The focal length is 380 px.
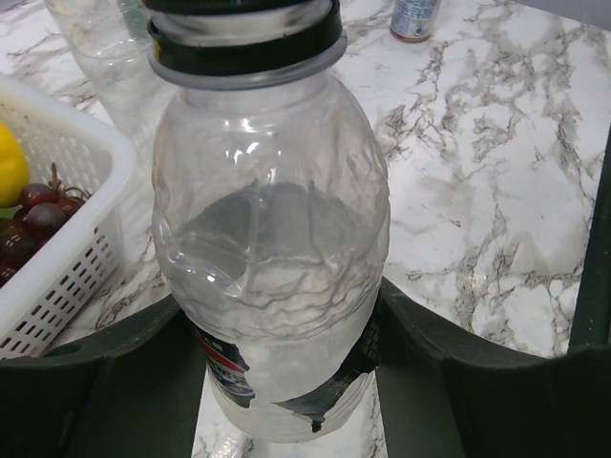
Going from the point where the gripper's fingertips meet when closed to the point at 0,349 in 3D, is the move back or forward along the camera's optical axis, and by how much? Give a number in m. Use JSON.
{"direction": "forward", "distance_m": 0.048}

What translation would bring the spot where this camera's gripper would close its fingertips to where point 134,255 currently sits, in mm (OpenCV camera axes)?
(-134, -1, 150)

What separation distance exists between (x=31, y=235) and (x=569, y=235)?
414mm

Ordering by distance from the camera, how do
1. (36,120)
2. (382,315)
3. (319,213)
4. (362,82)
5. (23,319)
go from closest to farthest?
(319,213) < (382,315) < (23,319) < (36,120) < (362,82)

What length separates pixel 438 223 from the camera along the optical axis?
1.078ft

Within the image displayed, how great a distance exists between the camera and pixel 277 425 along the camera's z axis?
0.11 m

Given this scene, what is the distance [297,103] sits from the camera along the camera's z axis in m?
0.07

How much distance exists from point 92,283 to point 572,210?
0.41 m

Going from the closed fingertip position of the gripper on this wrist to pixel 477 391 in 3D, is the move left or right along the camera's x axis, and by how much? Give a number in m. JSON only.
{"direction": "right", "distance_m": 0.030}

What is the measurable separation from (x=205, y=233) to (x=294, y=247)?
0.054 ft

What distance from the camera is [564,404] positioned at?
40 mm

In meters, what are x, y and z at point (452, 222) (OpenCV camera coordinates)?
(0.128, -0.009, 0.330)

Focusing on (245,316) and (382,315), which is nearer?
(245,316)

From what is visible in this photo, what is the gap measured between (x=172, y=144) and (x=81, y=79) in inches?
16.93

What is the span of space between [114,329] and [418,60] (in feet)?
1.52

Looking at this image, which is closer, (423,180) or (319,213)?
(319,213)

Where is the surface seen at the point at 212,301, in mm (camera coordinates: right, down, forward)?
(-18, 13, 72)

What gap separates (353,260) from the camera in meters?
0.08

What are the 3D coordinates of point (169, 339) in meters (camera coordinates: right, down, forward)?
(-0.036, 0.028, 0.097)

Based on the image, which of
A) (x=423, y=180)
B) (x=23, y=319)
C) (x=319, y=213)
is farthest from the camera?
(x=423, y=180)

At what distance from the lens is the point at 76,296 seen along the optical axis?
0.811 ft

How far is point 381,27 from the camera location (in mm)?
482

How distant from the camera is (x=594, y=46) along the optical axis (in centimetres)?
48.2

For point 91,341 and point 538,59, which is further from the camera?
point 538,59

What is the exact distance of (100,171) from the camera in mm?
241

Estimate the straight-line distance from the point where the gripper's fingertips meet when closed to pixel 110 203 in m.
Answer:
0.12
